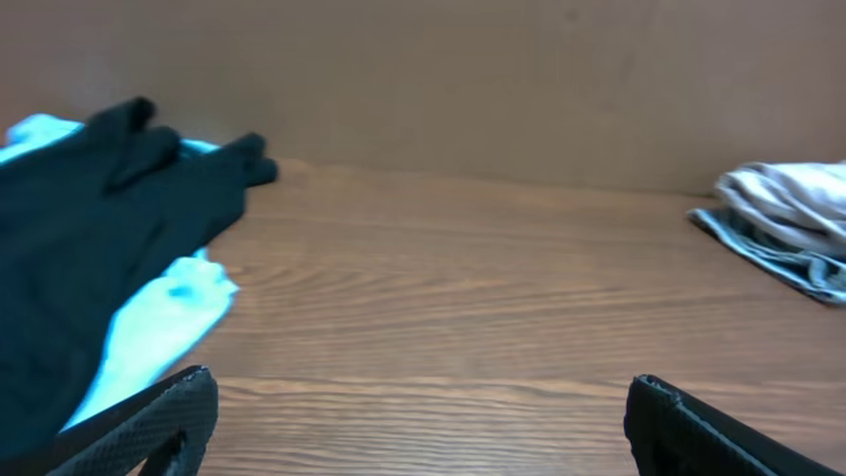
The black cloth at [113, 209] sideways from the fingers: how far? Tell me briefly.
Around 27.7 cm to the left.
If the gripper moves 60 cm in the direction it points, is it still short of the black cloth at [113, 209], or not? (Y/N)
N
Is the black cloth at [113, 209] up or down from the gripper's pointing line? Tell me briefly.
You'd move down.
